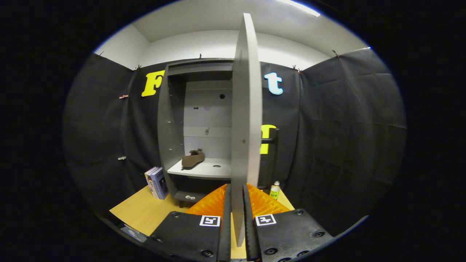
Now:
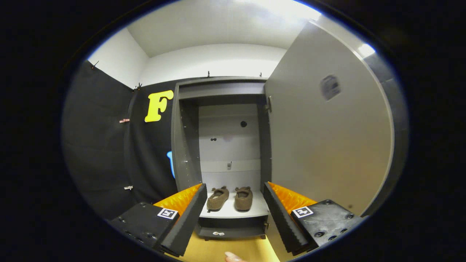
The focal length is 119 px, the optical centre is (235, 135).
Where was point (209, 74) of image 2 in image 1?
[200, 56]
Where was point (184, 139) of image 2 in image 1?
[170, 109]
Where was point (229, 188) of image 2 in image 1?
[205, 151]
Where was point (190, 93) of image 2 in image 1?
[178, 71]
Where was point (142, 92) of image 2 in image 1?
[141, 72]
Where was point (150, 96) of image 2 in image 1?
[147, 75]
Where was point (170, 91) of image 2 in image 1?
[165, 70]
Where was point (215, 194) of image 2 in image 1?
[192, 155]
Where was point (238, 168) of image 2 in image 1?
[214, 134]
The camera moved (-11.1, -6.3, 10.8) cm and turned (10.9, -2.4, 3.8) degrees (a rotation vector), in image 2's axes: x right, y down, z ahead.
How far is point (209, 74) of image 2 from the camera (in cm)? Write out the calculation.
Match in image 1: (200, 56)
Lens distortion: too large to triangulate
Depth by eye ≈ 89.6 cm
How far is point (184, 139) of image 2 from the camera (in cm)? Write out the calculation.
Match in image 1: (170, 109)
Lens distortion: too large to triangulate
Depth by eye ≈ 45.4 cm
